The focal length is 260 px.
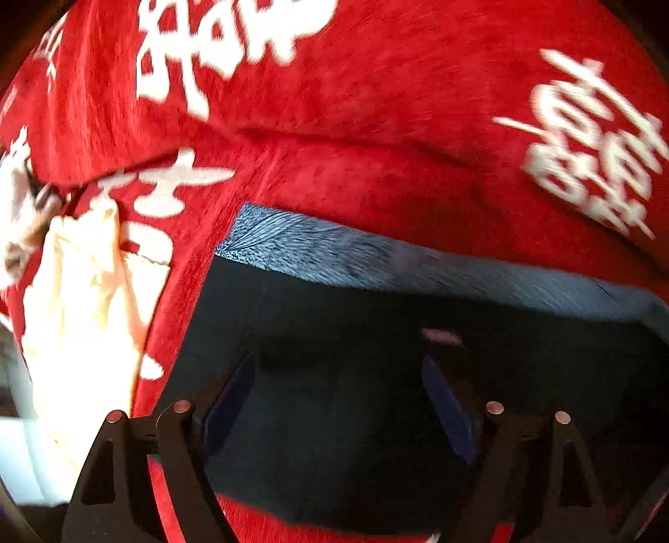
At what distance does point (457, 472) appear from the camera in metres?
0.10

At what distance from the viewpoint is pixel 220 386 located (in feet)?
0.25

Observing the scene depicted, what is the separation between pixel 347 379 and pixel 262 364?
45 mm

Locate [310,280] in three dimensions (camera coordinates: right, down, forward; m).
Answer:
(-0.014, -0.002, 0.142)

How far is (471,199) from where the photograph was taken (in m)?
0.15

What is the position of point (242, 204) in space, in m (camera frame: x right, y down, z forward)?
(-0.063, -0.053, 0.160)

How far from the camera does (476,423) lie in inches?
2.43

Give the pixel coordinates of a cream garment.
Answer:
(80, 313)

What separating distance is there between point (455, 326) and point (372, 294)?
0.165 feet

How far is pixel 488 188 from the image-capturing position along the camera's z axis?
0.497 ft

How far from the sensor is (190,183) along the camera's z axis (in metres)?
0.18

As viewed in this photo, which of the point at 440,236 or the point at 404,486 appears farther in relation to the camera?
the point at 440,236

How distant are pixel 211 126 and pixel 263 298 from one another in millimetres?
144

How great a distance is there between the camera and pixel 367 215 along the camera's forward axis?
15.1 centimetres

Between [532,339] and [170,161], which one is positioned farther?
[170,161]

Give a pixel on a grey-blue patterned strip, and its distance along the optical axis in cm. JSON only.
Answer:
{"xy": [314, 247], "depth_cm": 14.6}

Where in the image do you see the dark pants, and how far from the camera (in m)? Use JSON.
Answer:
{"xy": [335, 318], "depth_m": 0.135}

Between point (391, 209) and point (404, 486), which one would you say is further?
point (391, 209)

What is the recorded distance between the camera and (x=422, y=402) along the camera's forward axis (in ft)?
0.39

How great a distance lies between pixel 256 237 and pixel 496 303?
0.15 m
